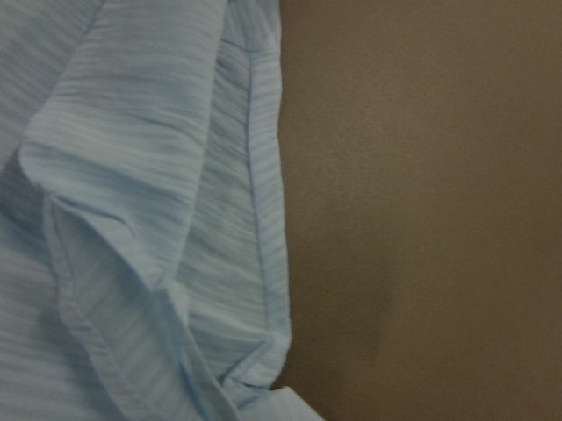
> Along the viewing direction, how far away is the spot at [473, 217]? (Unit: millimetres)
Approx. 221mm
> Where along the depth axis is the spot at [68, 128], counting from the camera? (Unit: millimetres)
Approx. 158mm
> If I'm looking through this camera, how far away is the spot at [163, 385]? (Unit: millimetres)
Approx. 157mm
> Distance, the spot at [195, 108] to the spot at [287, 370]? (Unit: millimetres)
Approx. 120mm
> Tell me the distance from the viewpoint to the spot at [352, 263]. (Unit: millimetres)
Approx. 193mm
> Estimate the camera's range to the spot at [157, 137]. (Unit: millimetres)
Approx. 170mm
> Find the depth of the spot at [195, 108]. (Unit: millimetres)
Approx. 177mm
